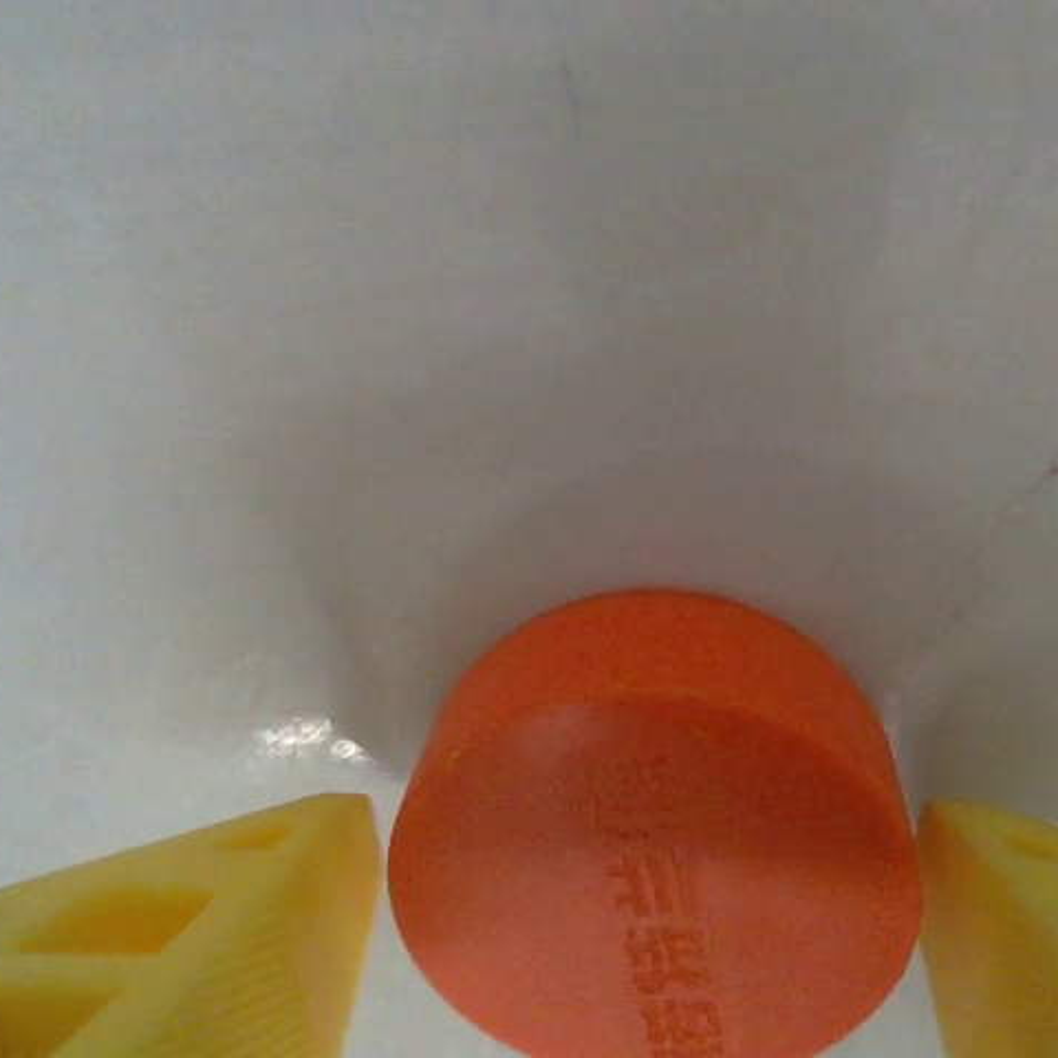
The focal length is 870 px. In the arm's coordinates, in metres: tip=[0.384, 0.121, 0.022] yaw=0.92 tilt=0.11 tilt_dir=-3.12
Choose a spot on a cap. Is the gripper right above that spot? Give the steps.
Cap: at (657, 847)
Going straight down, the gripper lands at: (645, 838)
Gap right in the image ≈ 0.002 m
Gap up in the image ≈ 0.011 m
Image right, in the arm's axes = (cos(yaw), sin(yaw)) = (cos(0.92), sin(0.92)) = (0.606, 0.796)
Image up, in the arm's axes = (-sin(yaw), cos(yaw)) = (-0.796, 0.606)
Move = gap right × image right + gap up × image up = 0.002 × (0.606, 0.796) + 0.011 × (-0.796, 0.606) = (-0.008, 0.008) m
Target = tip + move = (0.384, 0.121) + (-0.008, 0.008) = (0.376, 0.129) m
Distance to move = √((-0.008)² + 0.008²) = 0.011 m
Lined up (within 0.02 m)? 0.011 < 0.02, so yes
